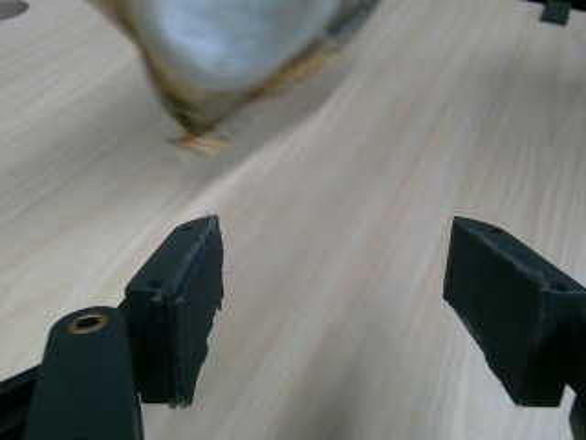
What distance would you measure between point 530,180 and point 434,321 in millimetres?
107

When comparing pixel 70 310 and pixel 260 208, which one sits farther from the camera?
pixel 260 208

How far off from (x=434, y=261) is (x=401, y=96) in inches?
5.17

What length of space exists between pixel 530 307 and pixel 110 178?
203 mm

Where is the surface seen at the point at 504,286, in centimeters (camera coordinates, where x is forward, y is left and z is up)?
(7.8, -4.2, -1.3)

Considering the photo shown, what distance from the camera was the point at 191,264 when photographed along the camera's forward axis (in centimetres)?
7.9

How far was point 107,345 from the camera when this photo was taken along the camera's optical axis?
6.1 centimetres

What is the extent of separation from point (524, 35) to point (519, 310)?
0.330 metres

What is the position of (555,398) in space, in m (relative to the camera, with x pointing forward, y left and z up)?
(0.071, -0.048, -0.033)

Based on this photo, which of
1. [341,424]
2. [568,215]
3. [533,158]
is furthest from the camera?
[533,158]

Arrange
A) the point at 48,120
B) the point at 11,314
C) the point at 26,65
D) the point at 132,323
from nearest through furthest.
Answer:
1. the point at 132,323
2. the point at 11,314
3. the point at 48,120
4. the point at 26,65

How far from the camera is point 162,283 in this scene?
0.071m

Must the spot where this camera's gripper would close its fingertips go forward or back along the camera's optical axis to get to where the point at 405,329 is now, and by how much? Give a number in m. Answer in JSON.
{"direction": "forward", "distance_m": 0.045}

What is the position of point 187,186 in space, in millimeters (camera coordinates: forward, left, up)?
(209, 55, 18)

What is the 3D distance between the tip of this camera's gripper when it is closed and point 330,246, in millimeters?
72

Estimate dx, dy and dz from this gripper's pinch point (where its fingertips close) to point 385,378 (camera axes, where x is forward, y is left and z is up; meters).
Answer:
(0.033, -0.023, -0.051)

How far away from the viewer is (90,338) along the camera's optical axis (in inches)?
2.47

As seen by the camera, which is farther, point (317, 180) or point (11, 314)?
point (317, 180)

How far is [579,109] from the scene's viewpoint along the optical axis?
0.253 m

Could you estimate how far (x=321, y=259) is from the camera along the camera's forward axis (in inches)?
7.10

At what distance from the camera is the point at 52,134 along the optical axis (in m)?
0.236

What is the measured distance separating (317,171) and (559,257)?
0.405 feet

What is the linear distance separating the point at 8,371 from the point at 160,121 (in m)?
0.152

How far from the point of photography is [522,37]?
316 millimetres

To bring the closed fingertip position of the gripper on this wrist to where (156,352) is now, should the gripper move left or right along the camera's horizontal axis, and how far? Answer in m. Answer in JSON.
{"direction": "left", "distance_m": 0.036}

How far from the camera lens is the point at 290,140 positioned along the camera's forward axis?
23.3cm
